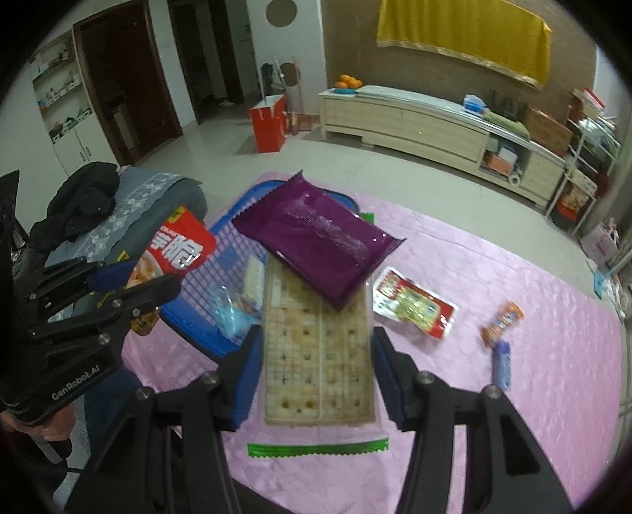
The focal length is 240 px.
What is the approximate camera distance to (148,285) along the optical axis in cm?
12.0

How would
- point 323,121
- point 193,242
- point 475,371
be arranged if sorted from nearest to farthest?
point 193,242 < point 475,371 < point 323,121

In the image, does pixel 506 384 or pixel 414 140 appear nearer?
pixel 506 384

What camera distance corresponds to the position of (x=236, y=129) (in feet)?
6.626

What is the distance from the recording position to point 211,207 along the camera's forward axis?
126.9cm

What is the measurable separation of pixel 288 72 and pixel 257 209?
211.0 cm

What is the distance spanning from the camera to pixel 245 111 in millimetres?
2389

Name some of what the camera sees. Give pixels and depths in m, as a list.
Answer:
- purple foil packet (316, 241): 0.120 m
- cracker pack (316, 348): 0.108 m

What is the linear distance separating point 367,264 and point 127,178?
117.1 centimetres

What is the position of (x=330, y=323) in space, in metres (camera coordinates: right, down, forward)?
(0.006, 0.026, 0.112)

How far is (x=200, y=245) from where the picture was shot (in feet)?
0.473

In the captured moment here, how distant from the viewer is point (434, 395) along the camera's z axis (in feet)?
0.211

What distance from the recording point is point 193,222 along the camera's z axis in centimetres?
14.8

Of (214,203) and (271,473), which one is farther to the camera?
(214,203)

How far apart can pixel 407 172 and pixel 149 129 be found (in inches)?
126.05

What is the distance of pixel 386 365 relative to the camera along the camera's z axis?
3.54 inches

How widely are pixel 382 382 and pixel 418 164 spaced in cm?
159.7

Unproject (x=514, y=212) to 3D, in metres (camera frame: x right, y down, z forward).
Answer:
(1.209, -0.348, 1.083)
